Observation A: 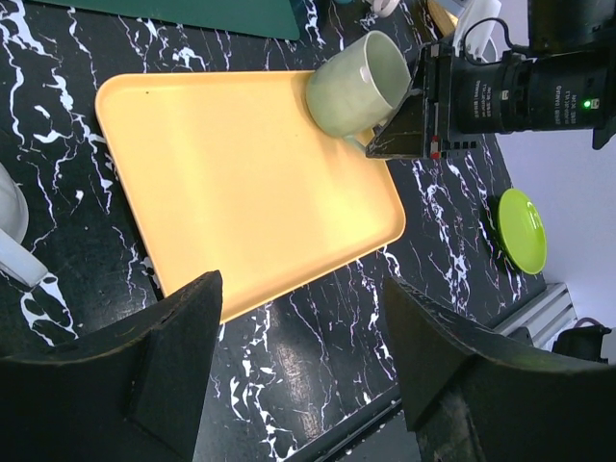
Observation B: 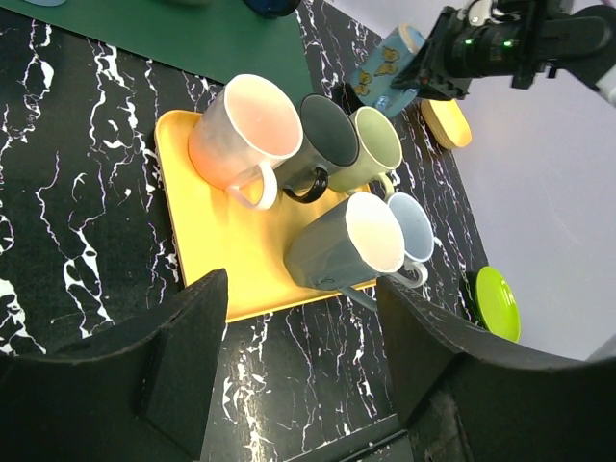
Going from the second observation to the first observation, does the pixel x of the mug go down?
no

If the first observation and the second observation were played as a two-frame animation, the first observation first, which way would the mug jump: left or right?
left

